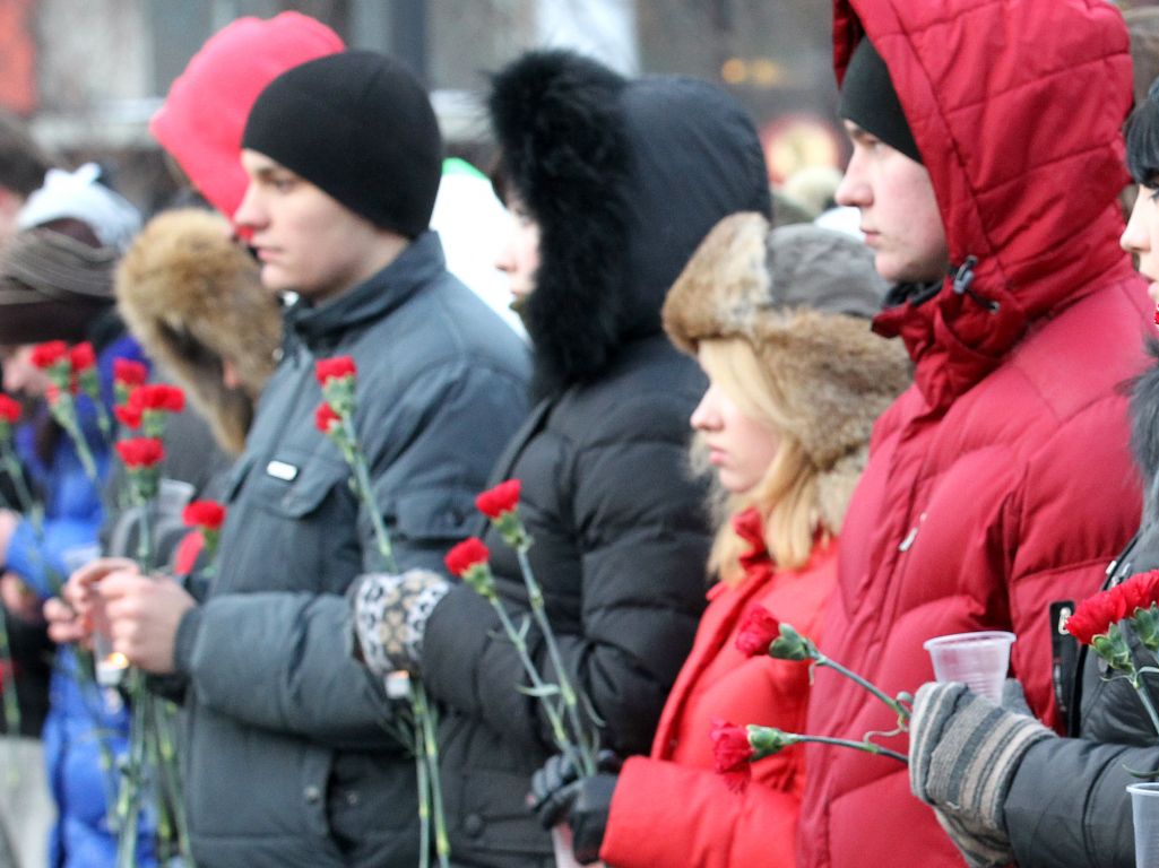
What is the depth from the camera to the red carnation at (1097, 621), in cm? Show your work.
Edge pixels: (1112, 593), (1070, 636)
Real size across the view ≈ 5.9 cm
Apparent size = √((1112 − 1070)² + (636 − 593)²) = 60 px
Focal length ≈ 4640 px
Distance from the camera = focal length × real size ÷ apparent size = 4640 × 5.9 ÷ 60 = 456.3 cm
